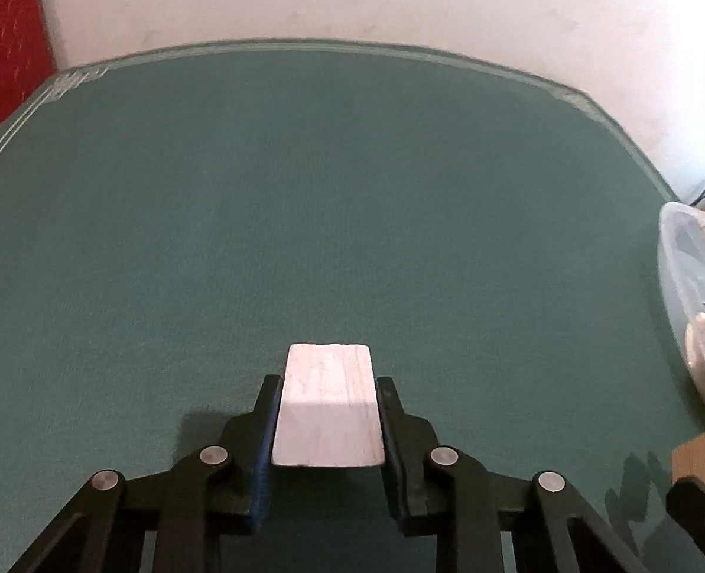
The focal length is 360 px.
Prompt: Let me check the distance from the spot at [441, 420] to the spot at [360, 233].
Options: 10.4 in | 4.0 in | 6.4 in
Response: 4.0 in

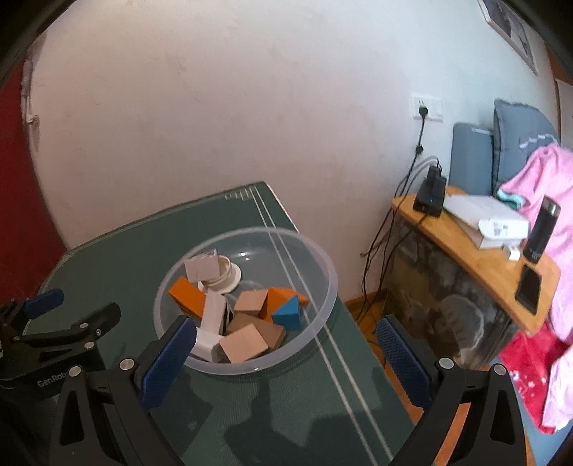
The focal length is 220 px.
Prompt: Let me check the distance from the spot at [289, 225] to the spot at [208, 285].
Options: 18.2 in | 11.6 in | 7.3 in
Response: 7.3 in

